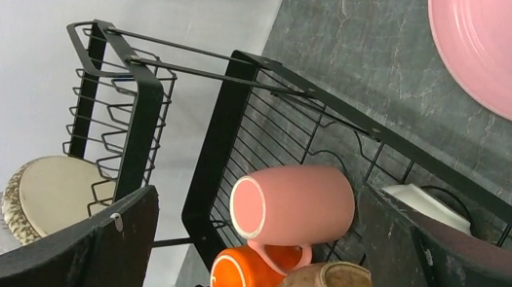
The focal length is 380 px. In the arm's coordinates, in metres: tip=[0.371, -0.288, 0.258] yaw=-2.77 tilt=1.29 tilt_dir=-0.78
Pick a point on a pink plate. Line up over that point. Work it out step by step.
Pink plate: at (497, 3)
Going straight down, the gripper lands at: (487, 203)
Gap right in the image ~ 0.010 m
Gap up in the image ~ 0.158 m
Image right, in the arm's axes = (cos(yaw), sin(yaw)) = (cos(-2.77), sin(-2.77)) = (-0.932, -0.363)
Image up, in the arm's axes = (-sin(yaw), cos(yaw)) = (0.363, -0.932)
Move = gap right * image right + gap up * image up = 0.010 * (-0.932, -0.363) + 0.158 * (0.363, -0.932) = (0.048, -0.151) m
Goal = tip + move = (0.371, -0.288) + (0.048, -0.151) = (0.419, -0.439) m
Distance to move = sqrt(0.048**2 + (-0.151)**2) = 0.158 m
Lined up before moving (within 0.02 m)? 0.158 >= 0.02, so no
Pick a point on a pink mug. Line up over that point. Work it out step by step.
Pink mug: at (286, 205)
Going straight down, the gripper lands at: (487, 203)
Gap right in the image ~ -0.144 m
Gap up in the image ~ 0.003 m
Image right, in the arm's axes = (cos(yaw), sin(yaw)) = (cos(-2.77), sin(-2.77)) = (-0.932, -0.363)
Image up, in the arm's axes = (-sin(yaw), cos(yaw)) = (0.363, -0.932)
Move = gap right * image right + gap up * image up = -0.144 * (-0.932, -0.363) + 0.003 * (0.363, -0.932) = (0.135, 0.049) m
Goal = tip + move = (0.371, -0.288) + (0.135, 0.049) = (0.506, -0.239) m
Distance to move = sqrt(0.135**2 + 0.049**2) = 0.144 m
Lined up before moving (within 0.02 m)? 0.144 >= 0.02, so no
